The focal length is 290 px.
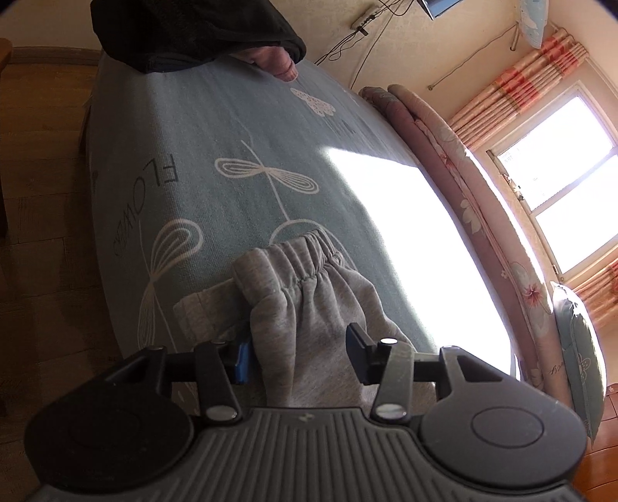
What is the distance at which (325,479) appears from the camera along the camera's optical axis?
0.135ft

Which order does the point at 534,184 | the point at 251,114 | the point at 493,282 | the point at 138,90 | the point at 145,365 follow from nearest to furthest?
the point at 145,365, the point at 138,90, the point at 251,114, the point at 493,282, the point at 534,184

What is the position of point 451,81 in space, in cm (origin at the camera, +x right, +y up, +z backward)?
(124.4, 152.8, -189.2)

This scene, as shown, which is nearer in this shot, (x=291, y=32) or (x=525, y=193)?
(x=291, y=32)

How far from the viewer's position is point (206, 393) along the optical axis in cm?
6.8

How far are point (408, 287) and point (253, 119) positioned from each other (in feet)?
0.853

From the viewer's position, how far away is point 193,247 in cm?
16.3

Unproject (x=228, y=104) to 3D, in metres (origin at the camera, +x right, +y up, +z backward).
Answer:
(-0.085, 0.168, -0.272)

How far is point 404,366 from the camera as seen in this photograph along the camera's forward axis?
81 millimetres

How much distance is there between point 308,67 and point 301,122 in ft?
1.317

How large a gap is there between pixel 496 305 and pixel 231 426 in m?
0.908

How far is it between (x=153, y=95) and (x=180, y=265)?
0.168 meters

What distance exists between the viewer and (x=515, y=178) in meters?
2.030

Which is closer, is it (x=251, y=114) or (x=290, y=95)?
(x=251, y=114)

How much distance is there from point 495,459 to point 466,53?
8.795ft

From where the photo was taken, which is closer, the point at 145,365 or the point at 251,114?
the point at 145,365

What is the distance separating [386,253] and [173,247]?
240mm

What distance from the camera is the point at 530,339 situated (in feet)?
2.607

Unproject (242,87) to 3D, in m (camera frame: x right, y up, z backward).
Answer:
(-0.082, 0.221, -0.316)

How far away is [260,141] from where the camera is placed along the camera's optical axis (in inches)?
10.83

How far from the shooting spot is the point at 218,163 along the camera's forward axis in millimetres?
218

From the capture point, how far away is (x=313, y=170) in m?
0.314

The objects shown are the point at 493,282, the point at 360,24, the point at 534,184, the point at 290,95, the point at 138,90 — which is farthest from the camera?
the point at 534,184
